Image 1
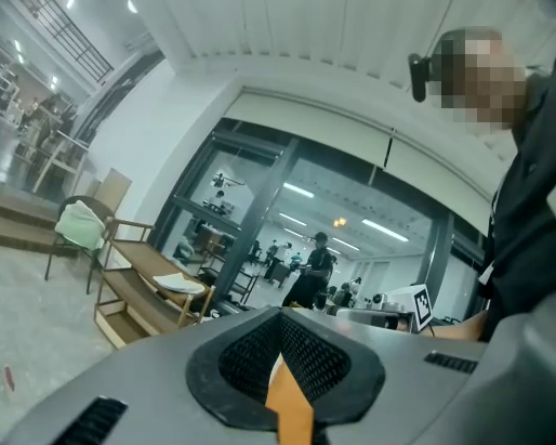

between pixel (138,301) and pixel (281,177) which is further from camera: Comparing how far pixel (138,301) and pixel (281,177) are from the camera, the farther is pixel (281,177).
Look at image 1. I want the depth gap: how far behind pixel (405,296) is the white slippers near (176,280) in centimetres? From the viewpoint, the white slippers near (176,280) are farther than pixel (405,296) by approximately 46.1 centimeters.
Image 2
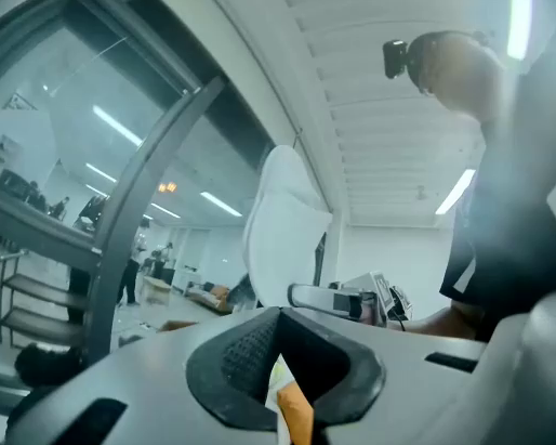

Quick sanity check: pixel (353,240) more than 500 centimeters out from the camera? no
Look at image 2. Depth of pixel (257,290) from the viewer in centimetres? In camera coordinates, pixel (257,290) has a depth of 15.1 centimeters.
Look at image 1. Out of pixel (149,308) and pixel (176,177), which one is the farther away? Of pixel (149,308) and pixel (176,177), the one with the larger depth is pixel (176,177).
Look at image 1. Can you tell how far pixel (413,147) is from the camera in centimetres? The z-distance from the camera to pixel (413,147) is 125.9 centimeters.
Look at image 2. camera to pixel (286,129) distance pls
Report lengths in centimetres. The camera is separated from pixel (286,129) by 134.1 centimeters.
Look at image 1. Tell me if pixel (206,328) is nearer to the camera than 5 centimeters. no
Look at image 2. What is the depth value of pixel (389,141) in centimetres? The image puts pixel (389,141) at a depth of 159.7 centimeters.
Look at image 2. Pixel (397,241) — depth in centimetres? The distance from the camera to pixel (397,241) is 275.5 centimeters.
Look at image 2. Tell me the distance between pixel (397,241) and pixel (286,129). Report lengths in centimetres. The estimated distance from pixel (286,129) to pixel (397,241) is 290.2 centimeters.
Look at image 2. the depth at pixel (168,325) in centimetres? Pixel (168,325) has a depth from the camera of 102.0 centimeters.
